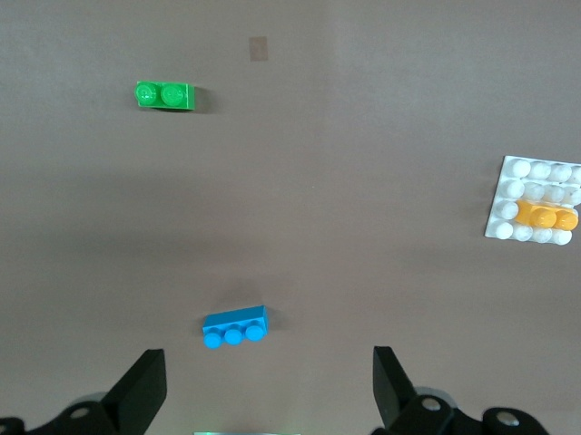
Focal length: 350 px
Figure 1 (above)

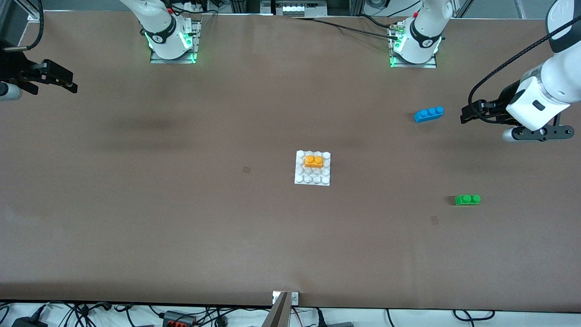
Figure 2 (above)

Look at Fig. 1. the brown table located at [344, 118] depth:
495 mm
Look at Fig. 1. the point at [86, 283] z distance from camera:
546 mm
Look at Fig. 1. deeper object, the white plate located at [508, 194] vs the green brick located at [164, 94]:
the white plate
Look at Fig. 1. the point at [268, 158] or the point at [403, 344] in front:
the point at [268, 158]
